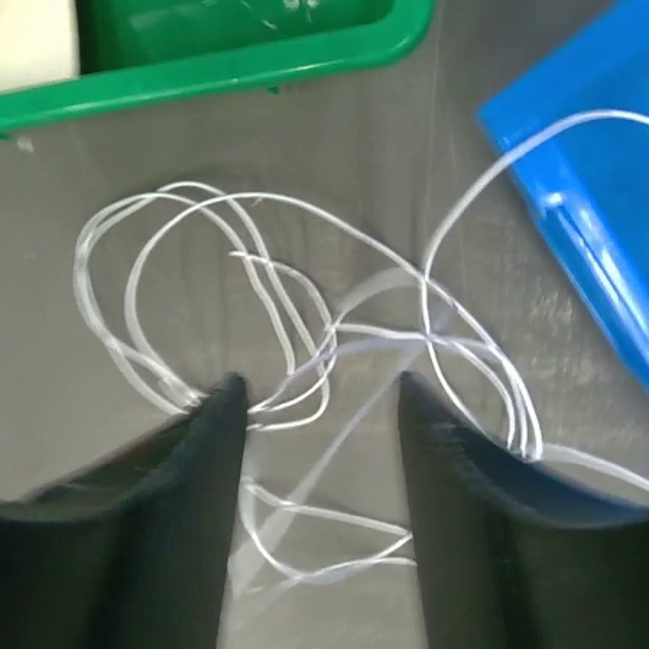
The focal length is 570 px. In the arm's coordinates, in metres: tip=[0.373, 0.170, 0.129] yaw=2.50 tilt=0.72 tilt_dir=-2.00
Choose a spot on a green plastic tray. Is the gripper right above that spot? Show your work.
Green plastic tray: at (174, 26)
Going straight down, the gripper lands at: (368, 312)
Gap right in the image ≈ -0.082 m
Gap up in the image ≈ 0.120 m
Image right, in the arm's axes = (cos(yaw), sin(yaw)) = (cos(2.50), sin(2.50)) = (-0.801, 0.598)
Image up, in the arm's axes = (-sin(yaw), cos(yaw)) = (-0.598, -0.801)
Move = gap right × image right + gap up × image up = -0.082 × (-0.801, 0.598) + 0.120 × (-0.598, -0.801) = (-0.006, -0.145) m
Target = tip + move = (0.373, 0.170) + (-0.006, -0.145) = (0.367, 0.025) m
Length of the move = √((-0.006)² + (-0.145)²) = 0.145 m
Lined up (within 0.02 m)? 0.145 ≥ 0.02, so no
